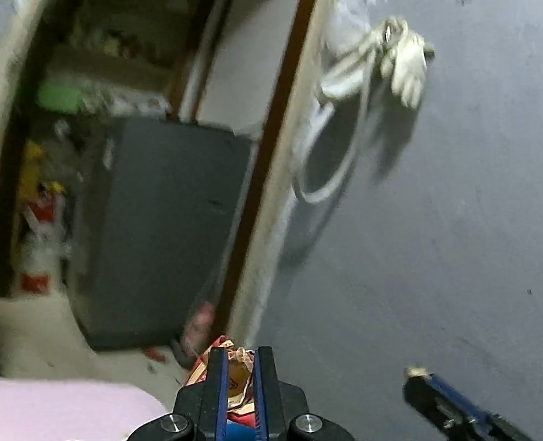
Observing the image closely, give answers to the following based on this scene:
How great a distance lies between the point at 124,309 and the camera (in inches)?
42.11

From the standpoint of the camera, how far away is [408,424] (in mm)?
605

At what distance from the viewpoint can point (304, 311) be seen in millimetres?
924

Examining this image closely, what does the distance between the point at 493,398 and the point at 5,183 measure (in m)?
1.719

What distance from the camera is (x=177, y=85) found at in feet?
5.961

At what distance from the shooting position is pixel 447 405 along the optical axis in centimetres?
14.1

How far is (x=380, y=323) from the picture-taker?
731mm

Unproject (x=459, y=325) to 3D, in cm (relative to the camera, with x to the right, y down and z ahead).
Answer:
(38.5, 19.5, 58.4)

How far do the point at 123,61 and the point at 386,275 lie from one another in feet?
5.769

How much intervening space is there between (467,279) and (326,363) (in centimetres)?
43.2

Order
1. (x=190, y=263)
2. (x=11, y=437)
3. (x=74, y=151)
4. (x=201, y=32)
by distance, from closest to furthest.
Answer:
(x=11, y=437), (x=190, y=263), (x=74, y=151), (x=201, y=32)

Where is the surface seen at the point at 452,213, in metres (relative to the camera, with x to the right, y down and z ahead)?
(0.382, -0.026, 0.640)

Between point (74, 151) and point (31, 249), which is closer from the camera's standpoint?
point (31, 249)

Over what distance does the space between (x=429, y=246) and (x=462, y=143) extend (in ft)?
0.788

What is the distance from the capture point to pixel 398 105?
0.779 metres

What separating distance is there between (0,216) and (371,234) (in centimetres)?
139.5

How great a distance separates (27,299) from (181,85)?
1.407 metres

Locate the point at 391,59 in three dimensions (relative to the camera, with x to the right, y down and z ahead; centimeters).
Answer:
(28.1, -38.0, 68.7)

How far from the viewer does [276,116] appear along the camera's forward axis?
92.1 cm

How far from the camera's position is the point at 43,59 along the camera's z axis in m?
1.102

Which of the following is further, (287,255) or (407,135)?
(287,255)

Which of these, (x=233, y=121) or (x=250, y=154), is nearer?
(x=250, y=154)

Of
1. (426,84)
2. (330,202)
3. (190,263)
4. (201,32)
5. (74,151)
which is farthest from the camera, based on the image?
(201,32)
